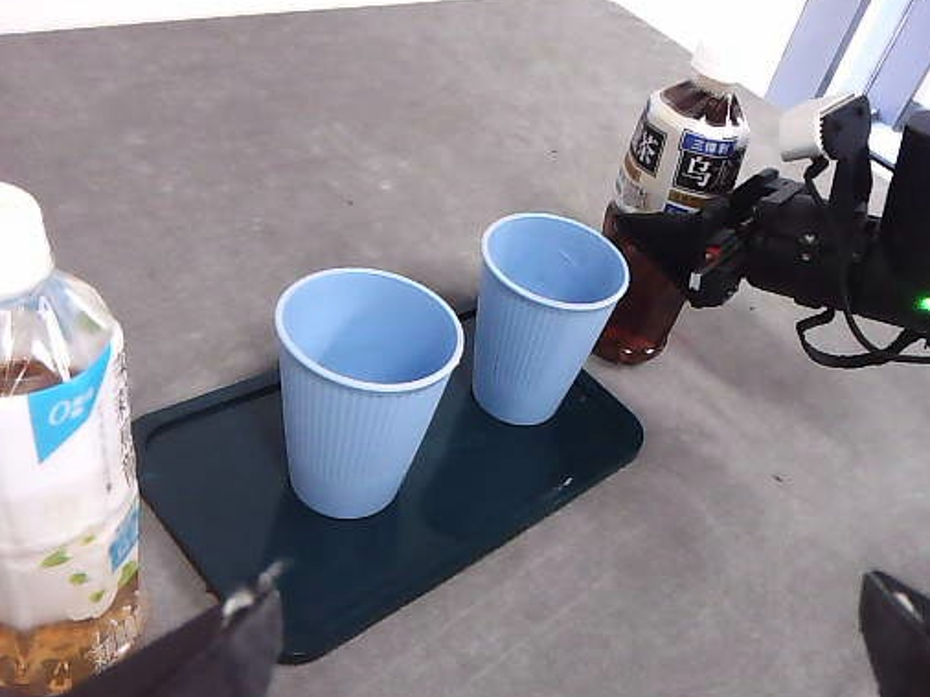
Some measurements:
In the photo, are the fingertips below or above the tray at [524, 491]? In the photo, the fingertips are below the tray at [524, 491].
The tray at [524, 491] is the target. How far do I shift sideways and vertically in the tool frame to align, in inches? Aligning the claw with the tray at [524, 491] in the tool frame takes 1.1 inches to the left and 5.8 inches down.
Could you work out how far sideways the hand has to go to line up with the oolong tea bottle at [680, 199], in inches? 2.6 inches to the right, approximately.
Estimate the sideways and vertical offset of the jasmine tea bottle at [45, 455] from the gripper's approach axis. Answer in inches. The gripper should go 6.1 inches to the left and 1.2 inches down.
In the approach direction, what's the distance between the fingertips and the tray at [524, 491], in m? That'd be 0.328 meters.
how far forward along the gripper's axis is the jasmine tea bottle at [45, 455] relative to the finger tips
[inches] 4.7 inches forward.
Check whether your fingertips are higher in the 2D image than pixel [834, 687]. Yes.
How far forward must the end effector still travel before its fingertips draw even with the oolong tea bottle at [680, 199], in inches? Still 16.3 inches.
